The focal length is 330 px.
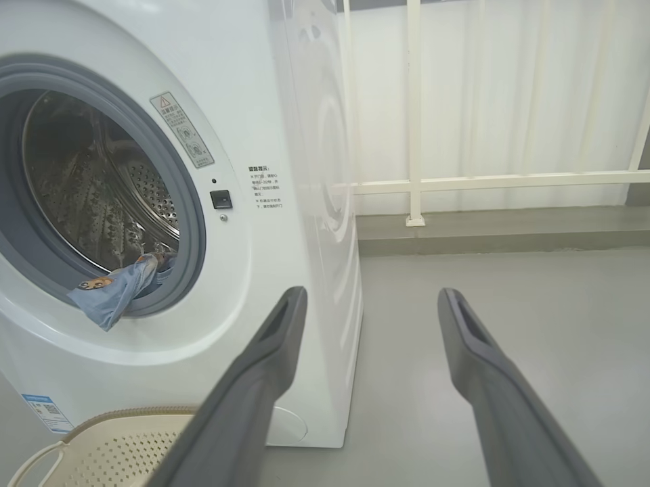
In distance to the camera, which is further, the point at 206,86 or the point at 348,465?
the point at 348,465

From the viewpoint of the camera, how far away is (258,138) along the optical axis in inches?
13.83

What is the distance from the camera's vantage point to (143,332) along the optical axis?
0.521 m

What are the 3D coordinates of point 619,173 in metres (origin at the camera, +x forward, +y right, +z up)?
(1.095, 1.059, 0.259)

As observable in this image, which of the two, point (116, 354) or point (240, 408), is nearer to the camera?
point (240, 408)

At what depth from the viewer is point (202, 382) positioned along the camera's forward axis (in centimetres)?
51.5

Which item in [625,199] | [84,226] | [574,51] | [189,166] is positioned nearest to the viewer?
[189,166]

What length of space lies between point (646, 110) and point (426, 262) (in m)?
0.883

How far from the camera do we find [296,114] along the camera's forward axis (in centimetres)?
36.8

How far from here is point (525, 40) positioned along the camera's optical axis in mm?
1022

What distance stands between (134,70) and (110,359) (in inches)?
16.43

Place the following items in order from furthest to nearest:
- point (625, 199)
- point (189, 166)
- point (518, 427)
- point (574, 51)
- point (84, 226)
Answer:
point (625, 199) → point (574, 51) → point (84, 226) → point (189, 166) → point (518, 427)

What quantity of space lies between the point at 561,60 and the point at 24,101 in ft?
4.375

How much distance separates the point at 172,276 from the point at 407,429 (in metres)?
0.477

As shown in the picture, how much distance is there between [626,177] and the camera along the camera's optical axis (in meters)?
1.093

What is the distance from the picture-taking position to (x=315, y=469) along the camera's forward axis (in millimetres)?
541

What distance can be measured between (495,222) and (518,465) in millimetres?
1306

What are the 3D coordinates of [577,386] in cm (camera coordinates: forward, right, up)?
(59.5, 50.9, -28.8)

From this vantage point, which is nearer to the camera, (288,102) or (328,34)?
(288,102)

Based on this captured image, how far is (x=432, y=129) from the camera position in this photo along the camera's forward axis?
1.186 meters

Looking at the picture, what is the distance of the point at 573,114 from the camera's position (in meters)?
1.076

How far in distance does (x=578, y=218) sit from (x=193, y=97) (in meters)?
1.339

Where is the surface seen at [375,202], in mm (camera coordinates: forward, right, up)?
(1352, 203, 165)
